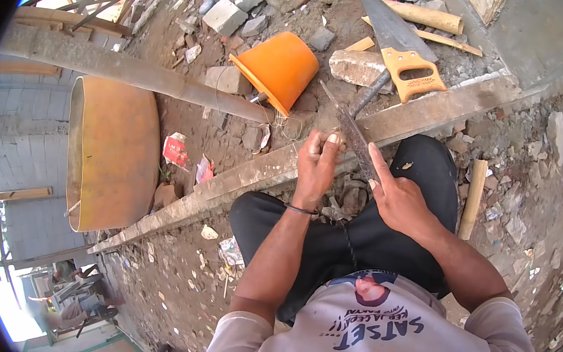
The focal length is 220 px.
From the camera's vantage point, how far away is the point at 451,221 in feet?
1.114

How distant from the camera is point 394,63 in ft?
1.310

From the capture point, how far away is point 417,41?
0.369m

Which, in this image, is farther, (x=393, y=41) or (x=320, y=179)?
(x=393, y=41)

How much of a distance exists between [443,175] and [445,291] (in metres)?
0.267

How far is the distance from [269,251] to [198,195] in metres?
0.360

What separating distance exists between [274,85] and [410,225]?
0.429 meters

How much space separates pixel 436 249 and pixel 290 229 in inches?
9.94

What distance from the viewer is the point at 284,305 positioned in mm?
467

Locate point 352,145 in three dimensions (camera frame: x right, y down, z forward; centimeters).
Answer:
(13.2, -5.8, 38.7)

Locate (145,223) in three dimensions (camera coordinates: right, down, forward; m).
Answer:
(-0.687, 0.233, 0.917)

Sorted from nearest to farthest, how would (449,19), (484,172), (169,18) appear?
1. (449,19)
2. (484,172)
3. (169,18)

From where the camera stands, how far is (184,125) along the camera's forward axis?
0.974 metres

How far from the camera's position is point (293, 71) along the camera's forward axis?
0.498 metres

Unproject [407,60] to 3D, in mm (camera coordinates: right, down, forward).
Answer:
(274, -264, 378)

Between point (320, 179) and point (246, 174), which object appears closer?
point (320, 179)

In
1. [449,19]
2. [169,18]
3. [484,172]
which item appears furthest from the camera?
[169,18]

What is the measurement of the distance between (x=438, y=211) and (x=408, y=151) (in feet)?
0.457

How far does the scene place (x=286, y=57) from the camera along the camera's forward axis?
48.5cm

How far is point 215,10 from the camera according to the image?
2.479 ft

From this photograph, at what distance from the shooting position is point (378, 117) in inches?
14.95

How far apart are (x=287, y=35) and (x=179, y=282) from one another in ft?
5.292

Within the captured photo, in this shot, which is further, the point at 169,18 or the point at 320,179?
the point at 169,18
